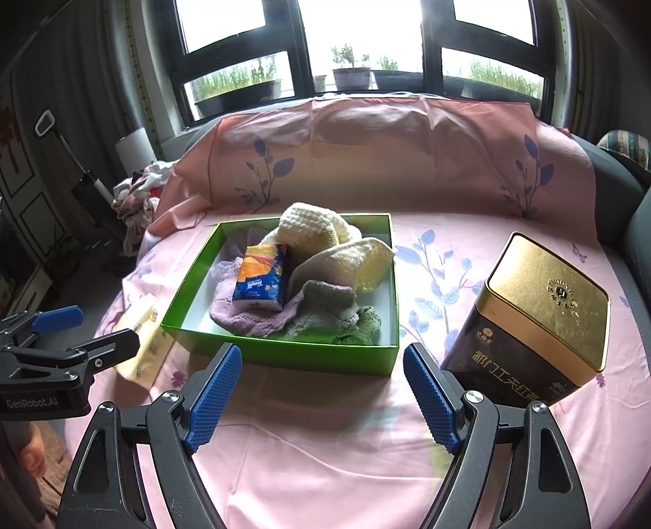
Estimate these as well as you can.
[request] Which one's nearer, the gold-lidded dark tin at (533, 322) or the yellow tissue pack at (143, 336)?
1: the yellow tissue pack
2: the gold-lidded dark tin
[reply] 2
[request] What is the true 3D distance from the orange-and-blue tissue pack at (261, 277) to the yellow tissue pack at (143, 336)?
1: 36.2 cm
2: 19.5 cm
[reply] 2
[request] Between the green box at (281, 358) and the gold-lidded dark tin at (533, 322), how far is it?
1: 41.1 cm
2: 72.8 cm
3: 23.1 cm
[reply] 3
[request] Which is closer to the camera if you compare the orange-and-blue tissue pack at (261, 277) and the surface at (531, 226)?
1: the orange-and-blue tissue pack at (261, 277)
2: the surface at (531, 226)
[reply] 1
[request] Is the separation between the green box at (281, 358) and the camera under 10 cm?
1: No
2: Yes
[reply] 1
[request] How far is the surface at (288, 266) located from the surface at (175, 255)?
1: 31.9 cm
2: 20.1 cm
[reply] 1
